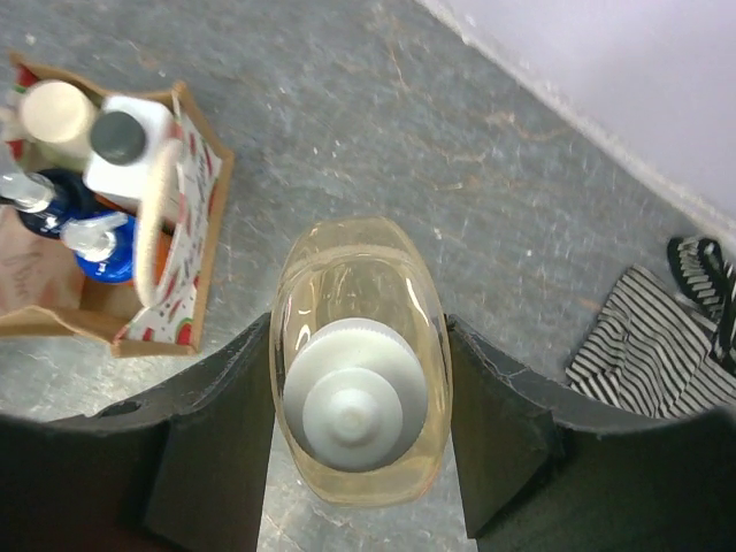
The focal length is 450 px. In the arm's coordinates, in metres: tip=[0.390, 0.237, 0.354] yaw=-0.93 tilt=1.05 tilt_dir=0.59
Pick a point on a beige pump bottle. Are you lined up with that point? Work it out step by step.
Beige pump bottle: at (361, 373)
Where the gripper would land if it went straight down: (362, 328)
Error right in the image: about -0.005 m
Error up in the image: about -0.011 m
Image right, in the arm's axes = (cos(yaw), sin(yaw)) = (cos(-0.93), sin(-0.93)) = (0.598, -0.802)
Image up, in the arm's axes = (-sin(yaw), cos(yaw)) = (0.802, 0.598)
Move = error right * image right + error up * image up = -0.005 * (0.598, -0.802) + (-0.011) * (0.802, 0.598) = (-0.012, -0.003) m
Goal = tip + move = (0.390, 0.237) + (-0.012, -0.003) = (0.378, 0.234) m
Length of the move = sqrt((-0.012)^2 + (-0.003)^2) = 0.012 m
Lined up (within 0.02 m)? 0.012 < 0.02, so yes
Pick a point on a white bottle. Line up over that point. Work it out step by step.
White bottle: at (133, 127)
Where the gripper would land if it went straight down: (362, 328)
Error right in the image: about -0.145 m
Error up in the image: about 0.143 m
Image right, in the arm's axes = (cos(yaw), sin(yaw)) = (cos(-0.93), sin(-0.93)) = (0.598, -0.802)
Image up, in the arm's axes = (-sin(yaw), cos(yaw)) = (0.802, 0.598)
Move = error right * image right + error up * image up = -0.145 * (0.598, -0.802) + 0.143 * (0.802, 0.598) = (0.028, 0.202) m
Goal = tip + move = (0.390, 0.237) + (0.028, 0.202) = (0.418, 0.439) m
Length of the move = sqrt(0.028^2 + 0.202^2) = 0.204 m
Already lined up (within 0.02 m)? 0.204 >= 0.02, so no
